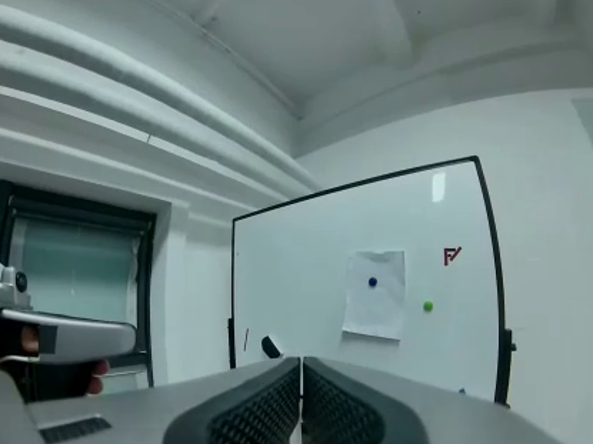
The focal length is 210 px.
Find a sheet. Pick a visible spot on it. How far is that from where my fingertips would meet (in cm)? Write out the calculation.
Where the fingertips would meet: at (286, 349), depth ≈ 10.7 cm
Sheet: at (377, 296), depth ≈ 72.5 cm
Forward = object depth − fingertip depth = 72.5 − 10.7 = 61.8 cm
Right of the fingertips ≈ 28.0 cm
Down from the fingertips ≈ 11.7 cm
Total distance = √(forward² + right² + down²) = √(61.8² + 28.0² + 11.7²) = 68.8 cm
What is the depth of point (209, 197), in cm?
131.7
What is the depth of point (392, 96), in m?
1.562
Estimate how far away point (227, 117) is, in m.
0.841
